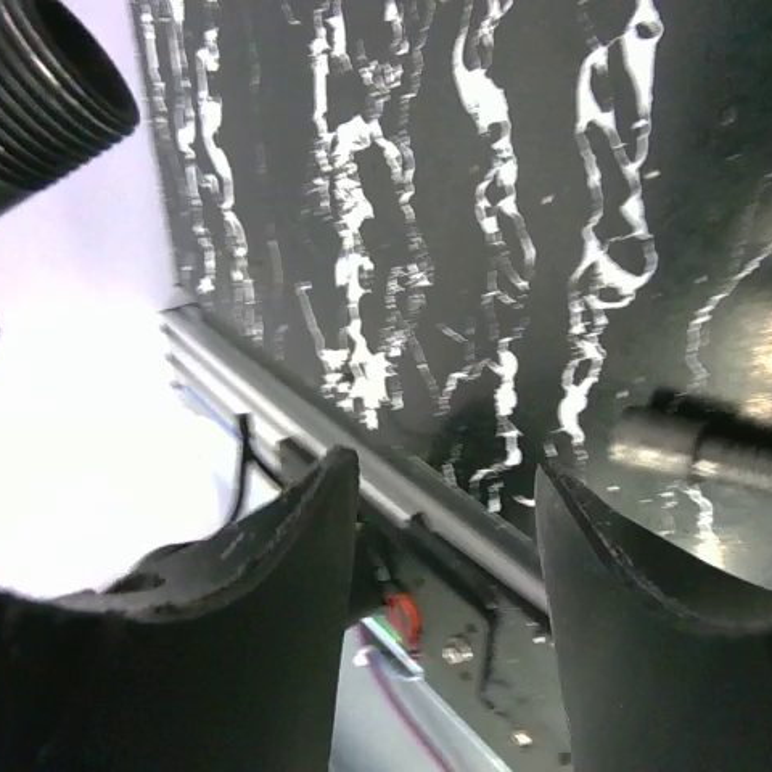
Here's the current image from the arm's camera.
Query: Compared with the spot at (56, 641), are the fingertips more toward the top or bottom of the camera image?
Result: top
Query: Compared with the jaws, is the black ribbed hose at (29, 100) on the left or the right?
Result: left
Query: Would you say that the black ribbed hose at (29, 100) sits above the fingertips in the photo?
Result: yes
